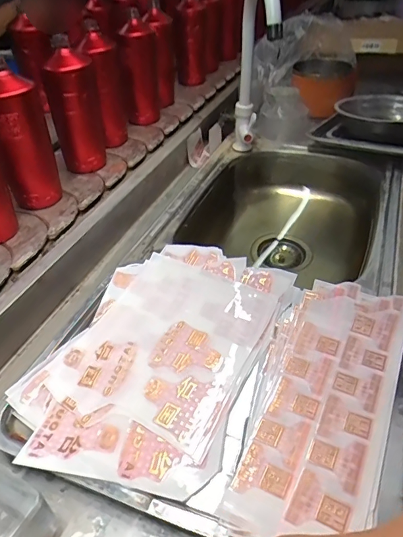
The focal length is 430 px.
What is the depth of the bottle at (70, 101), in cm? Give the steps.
Opposite edges: (62, 46), (88, 173)
Physical span ≈ 22.0 cm
Apparent span = √((88 − 62)² + (173 − 46)²) = 130 px
Distance from the camera = focal length × physical span / apparent span = 430 × 22.0 / 130 = 72.8 cm
